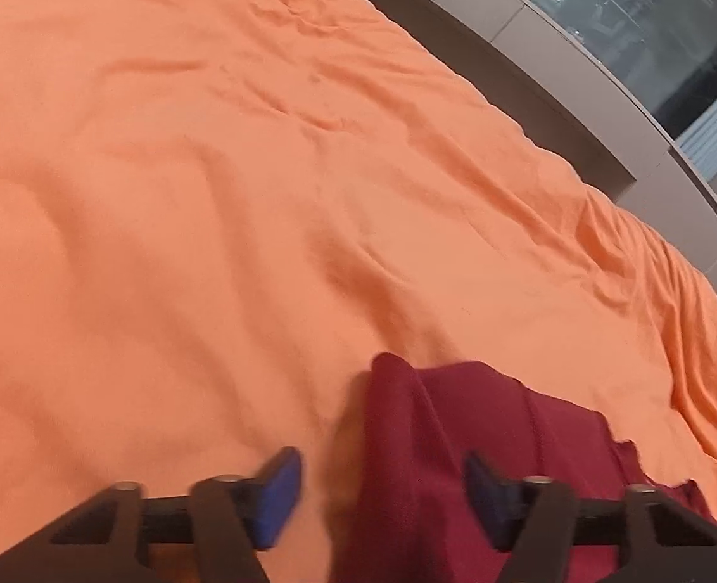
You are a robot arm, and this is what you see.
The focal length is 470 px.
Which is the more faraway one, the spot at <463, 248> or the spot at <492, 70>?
spot at <492, 70>

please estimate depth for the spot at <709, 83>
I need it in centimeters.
179.1

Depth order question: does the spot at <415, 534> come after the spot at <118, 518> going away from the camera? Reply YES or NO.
YES

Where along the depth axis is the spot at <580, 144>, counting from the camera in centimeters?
148.3

